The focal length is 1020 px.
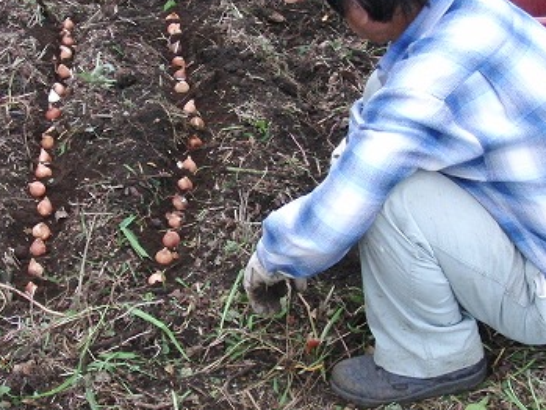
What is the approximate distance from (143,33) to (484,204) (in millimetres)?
1686

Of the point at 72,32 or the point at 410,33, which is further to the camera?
the point at 72,32

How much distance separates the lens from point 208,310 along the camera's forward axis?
8.34 feet

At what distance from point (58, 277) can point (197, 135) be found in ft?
2.15

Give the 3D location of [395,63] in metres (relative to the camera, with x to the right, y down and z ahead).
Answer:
(0.23, -0.27, 2.00)

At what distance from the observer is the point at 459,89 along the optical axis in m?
1.90

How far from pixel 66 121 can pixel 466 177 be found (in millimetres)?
1510

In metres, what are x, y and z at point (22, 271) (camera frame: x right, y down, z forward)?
(-0.68, 0.18, 2.75)

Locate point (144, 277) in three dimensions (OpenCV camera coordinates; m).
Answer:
(-0.34, 0.19, 2.68)

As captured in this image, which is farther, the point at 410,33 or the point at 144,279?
the point at 144,279

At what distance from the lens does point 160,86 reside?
3.20 m

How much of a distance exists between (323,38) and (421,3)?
1445 mm

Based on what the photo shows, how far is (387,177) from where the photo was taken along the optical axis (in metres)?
1.93

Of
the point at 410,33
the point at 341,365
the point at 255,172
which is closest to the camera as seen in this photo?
the point at 410,33

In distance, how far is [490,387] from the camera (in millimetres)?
2369

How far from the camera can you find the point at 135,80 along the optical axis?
321 cm

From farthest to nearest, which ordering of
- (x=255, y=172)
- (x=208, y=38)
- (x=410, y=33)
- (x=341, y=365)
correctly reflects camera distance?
1. (x=208, y=38)
2. (x=255, y=172)
3. (x=341, y=365)
4. (x=410, y=33)

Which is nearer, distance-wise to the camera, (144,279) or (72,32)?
(144,279)

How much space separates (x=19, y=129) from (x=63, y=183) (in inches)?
11.1

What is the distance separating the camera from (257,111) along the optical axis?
3.03 m

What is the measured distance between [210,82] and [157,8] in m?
0.50

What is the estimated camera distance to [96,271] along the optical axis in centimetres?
267

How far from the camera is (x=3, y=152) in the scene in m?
3.06
